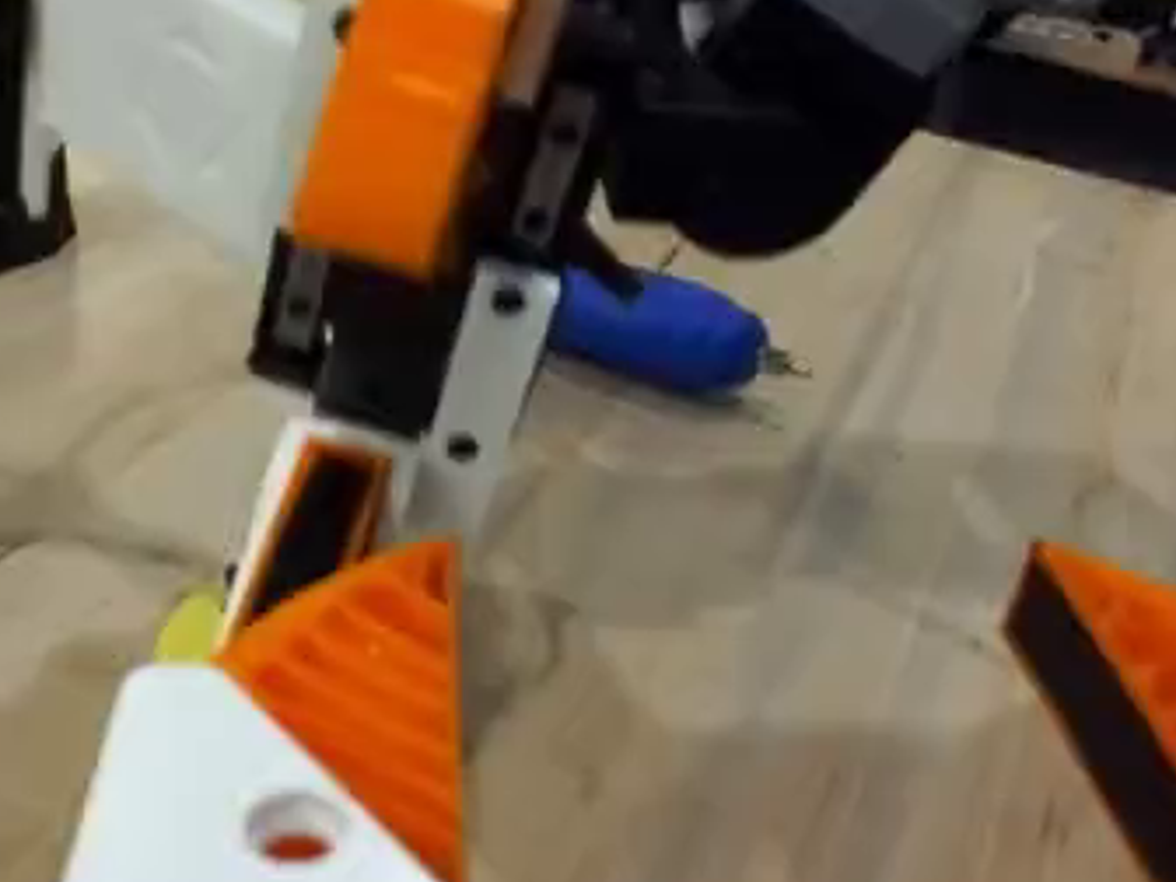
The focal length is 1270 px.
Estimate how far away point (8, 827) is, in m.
0.35
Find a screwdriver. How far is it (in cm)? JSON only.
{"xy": [677, 327], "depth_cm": 55.3}
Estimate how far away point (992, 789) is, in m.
0.40
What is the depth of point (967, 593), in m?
0.48
